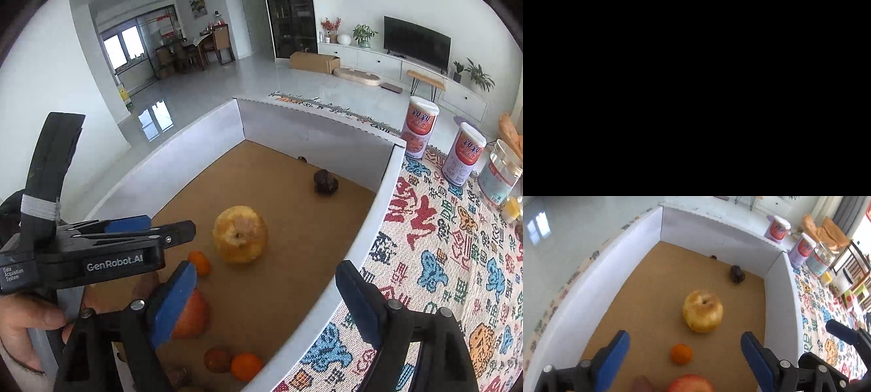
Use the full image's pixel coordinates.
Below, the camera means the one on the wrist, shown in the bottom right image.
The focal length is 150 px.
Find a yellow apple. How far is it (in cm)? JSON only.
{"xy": [702, 310], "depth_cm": 21.2}
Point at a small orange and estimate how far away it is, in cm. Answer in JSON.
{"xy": [682, 354], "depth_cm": 19.3}
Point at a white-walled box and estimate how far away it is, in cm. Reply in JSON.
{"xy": [595, 285], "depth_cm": 18.5}
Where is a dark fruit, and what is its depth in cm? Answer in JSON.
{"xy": [737, 273], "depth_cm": 30.0}
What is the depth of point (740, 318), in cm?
26.5
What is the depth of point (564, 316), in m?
0.13
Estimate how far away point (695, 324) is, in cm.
21.4
